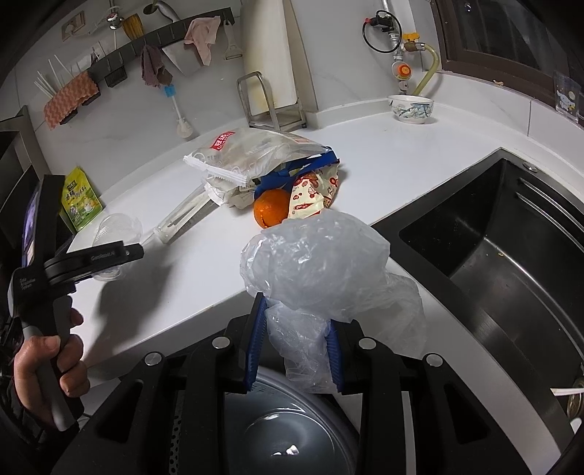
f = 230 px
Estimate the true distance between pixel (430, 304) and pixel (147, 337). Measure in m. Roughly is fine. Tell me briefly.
Somewhere around 0.23 metres.
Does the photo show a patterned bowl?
yes
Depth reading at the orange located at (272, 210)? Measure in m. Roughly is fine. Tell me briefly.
Roughly 0.21 metres.
